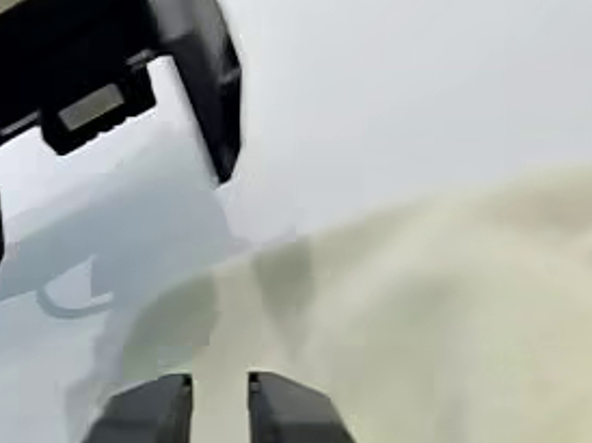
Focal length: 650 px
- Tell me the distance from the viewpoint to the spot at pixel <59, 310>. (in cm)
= 25.6
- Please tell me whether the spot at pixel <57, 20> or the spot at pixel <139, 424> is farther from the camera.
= spot at pixel <57, 20>
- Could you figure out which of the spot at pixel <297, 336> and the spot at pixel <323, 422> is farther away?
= spot at pixel <297, 336>
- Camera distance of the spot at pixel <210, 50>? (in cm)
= 19.2
